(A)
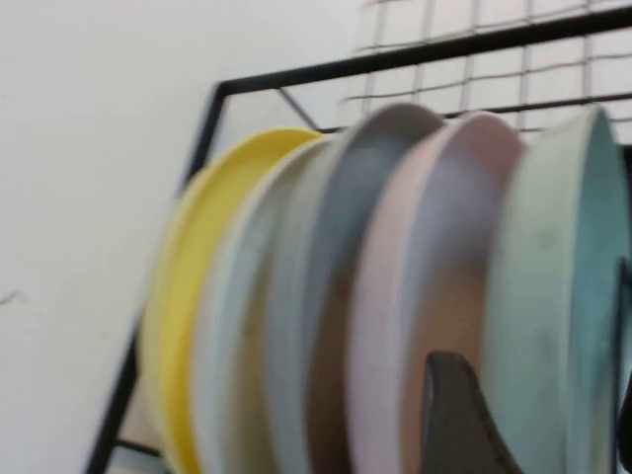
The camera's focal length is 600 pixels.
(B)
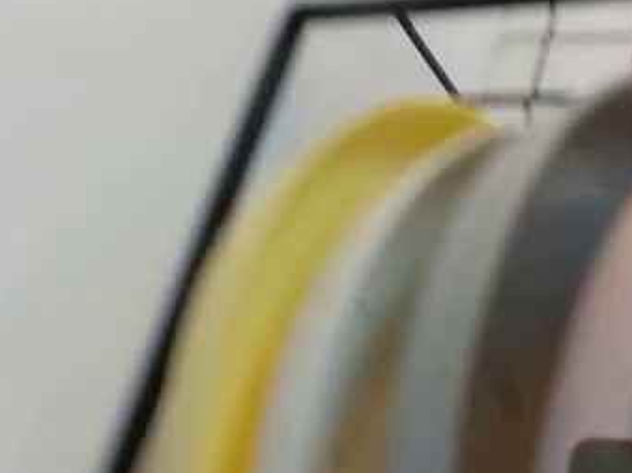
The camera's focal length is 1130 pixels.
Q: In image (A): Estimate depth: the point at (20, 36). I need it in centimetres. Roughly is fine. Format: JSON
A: {"answer_cm": 31}
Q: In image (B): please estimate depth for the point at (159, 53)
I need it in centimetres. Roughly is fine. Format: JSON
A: {"answer_cm": 39}
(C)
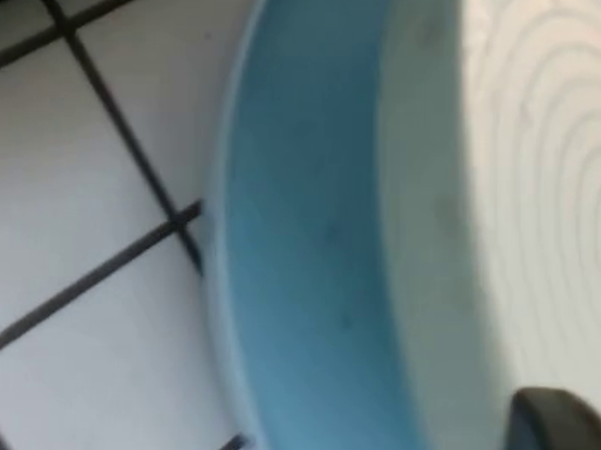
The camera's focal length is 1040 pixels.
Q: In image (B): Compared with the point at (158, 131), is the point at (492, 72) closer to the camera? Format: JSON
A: {"answer": false}
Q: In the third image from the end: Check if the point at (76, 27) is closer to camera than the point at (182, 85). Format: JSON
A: {"answer": true}
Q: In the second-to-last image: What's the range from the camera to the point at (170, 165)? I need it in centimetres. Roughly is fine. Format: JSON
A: {"answer_cm": 39}
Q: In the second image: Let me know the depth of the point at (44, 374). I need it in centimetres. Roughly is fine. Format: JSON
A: {"answer_cm": 35}
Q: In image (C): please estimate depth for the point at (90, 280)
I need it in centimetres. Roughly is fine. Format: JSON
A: {"answer_cm": 23}
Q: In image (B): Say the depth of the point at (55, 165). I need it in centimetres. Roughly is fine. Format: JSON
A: {"answer_cm": 35}
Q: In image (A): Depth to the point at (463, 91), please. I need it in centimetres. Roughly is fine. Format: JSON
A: {"answer_cm": 52}
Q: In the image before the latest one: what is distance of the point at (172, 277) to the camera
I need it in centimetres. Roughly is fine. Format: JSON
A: {"answer_cm": 40}
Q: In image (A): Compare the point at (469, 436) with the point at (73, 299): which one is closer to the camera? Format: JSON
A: {"answer": "point at (469, 436)"}
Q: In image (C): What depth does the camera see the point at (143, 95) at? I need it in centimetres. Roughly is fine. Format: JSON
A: {"answer_cm": 25}
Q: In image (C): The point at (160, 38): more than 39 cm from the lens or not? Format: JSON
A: {"answer": false}
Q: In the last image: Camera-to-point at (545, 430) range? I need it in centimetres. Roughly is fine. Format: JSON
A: {"answer_cm": 11}
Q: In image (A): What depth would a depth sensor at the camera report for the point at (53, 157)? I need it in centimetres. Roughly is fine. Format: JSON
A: {"answer_cm": 31}
